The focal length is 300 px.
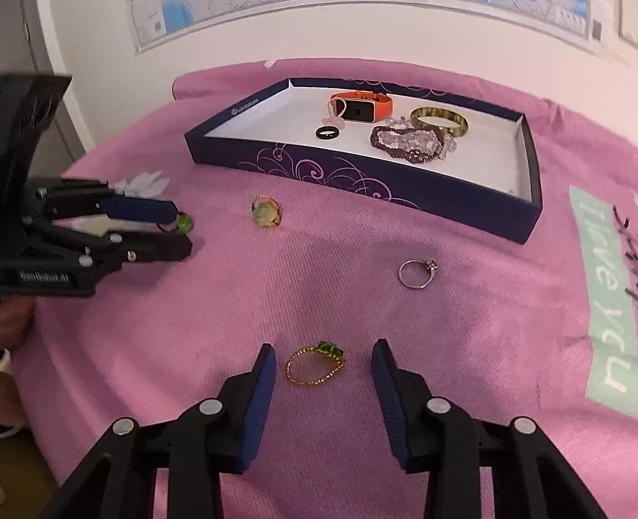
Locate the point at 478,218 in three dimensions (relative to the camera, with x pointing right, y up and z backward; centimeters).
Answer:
(9.8, 2.7, -16.3)

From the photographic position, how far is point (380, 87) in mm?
303

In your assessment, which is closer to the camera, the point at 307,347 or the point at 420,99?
the point at 307,347

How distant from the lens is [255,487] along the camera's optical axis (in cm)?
8.8

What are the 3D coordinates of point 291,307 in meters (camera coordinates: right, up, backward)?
(-0.014, -0.023, -0.146)

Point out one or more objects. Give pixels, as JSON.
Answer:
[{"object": "gold ring", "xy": [315, 364]}]

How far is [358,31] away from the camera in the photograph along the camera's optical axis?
1.091 feet

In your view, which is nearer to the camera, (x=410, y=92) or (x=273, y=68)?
(x=410, y=92)

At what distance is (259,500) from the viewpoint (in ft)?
0.28

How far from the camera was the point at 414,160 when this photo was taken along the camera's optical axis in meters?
0.22

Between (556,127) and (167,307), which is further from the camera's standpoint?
(556,127)

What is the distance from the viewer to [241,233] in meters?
0.19

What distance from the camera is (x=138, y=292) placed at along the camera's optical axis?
0.16m

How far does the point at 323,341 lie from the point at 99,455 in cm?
10.3

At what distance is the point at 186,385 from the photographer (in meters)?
0.12

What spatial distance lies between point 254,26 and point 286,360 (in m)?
0.53

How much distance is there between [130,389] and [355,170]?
0.607ft

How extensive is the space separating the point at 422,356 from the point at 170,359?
0.397ft
